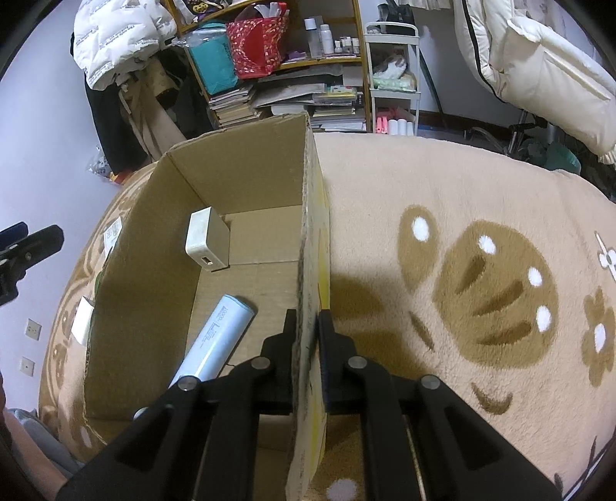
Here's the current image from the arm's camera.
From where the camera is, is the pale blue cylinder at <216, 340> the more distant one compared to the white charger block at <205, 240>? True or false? false
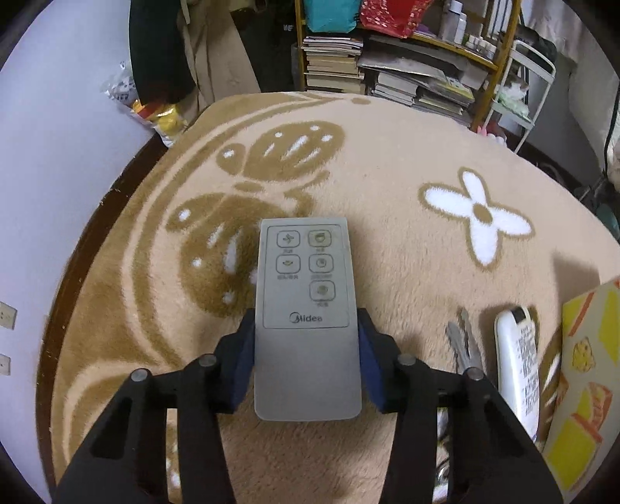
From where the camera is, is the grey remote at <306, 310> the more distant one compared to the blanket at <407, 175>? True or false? false
